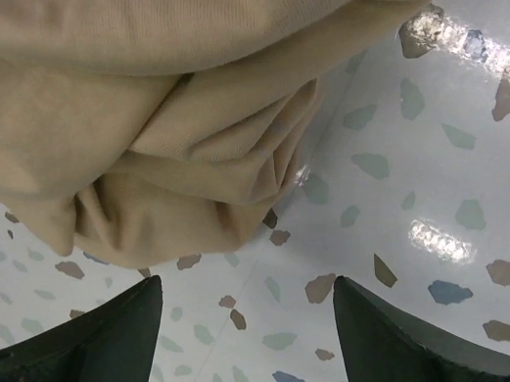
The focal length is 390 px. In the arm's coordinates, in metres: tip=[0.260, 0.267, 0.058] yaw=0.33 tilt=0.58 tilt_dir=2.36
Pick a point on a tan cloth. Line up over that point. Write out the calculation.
Tan cloth: pixel (135, 126)
Going straight down, the gripper lands at: (275, 242)
Error right in the picture ≈ -0.028 m
Error up in the picture ≈ 0.061 m
Picture right, in the arm's axes = (cos(yaw), sin(yaw)) = (cos(0.33), sin(0.33)) = (0.946, 0.324)
Picture up, in the arm's axes = (-sin(yaw), cos(yaw)) = (-0.324, 0.946)
Move = error right · picture right + error up · picture up = -0.028 · (0.946, 0.324) + 0.061 · (-0.324, 0.946) = (-0.046, 0.049) m
Goal = tip + move = (0.260, 0.267) + (-0.046, 0.049) = (0.214, 0.316) m
Distance to move = √((-0.046)² + 0.049²) = 0.067 m
Lined up before moving (within 0.02 m)? 0.067 ≥ 0.02, so no
